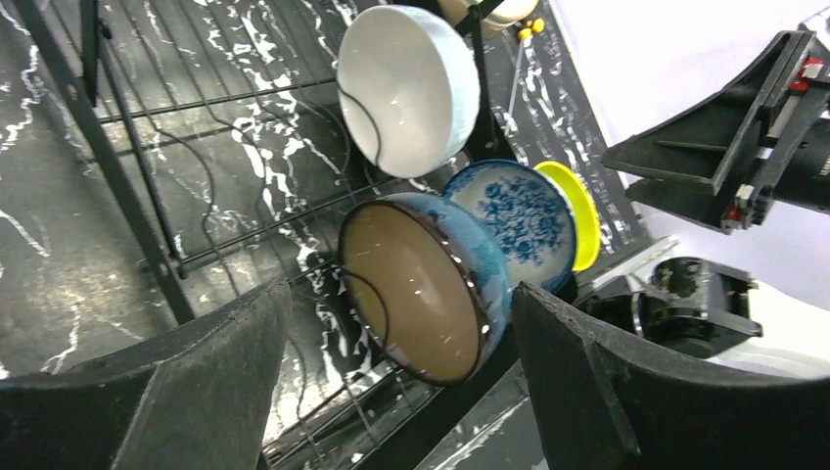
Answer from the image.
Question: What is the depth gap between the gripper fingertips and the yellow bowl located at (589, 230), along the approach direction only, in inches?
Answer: Approximately 8 inches

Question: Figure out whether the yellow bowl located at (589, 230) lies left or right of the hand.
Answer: Right

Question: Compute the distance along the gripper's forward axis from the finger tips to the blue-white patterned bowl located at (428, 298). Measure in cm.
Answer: Approximately 6 centimeters

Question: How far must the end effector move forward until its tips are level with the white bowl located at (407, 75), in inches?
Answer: Approximately 8 inches

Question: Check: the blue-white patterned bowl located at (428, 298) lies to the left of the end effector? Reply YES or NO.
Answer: NO

